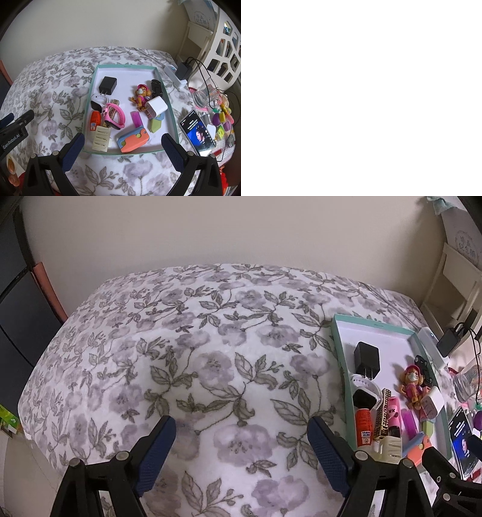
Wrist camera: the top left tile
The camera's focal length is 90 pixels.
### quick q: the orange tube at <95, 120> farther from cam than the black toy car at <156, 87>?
nope

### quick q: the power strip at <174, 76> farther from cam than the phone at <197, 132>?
yep

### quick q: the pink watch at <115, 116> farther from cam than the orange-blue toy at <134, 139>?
yep

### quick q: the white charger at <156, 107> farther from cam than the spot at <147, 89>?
nope

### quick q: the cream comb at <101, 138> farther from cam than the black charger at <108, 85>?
nope

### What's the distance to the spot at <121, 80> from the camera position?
0.316 metres

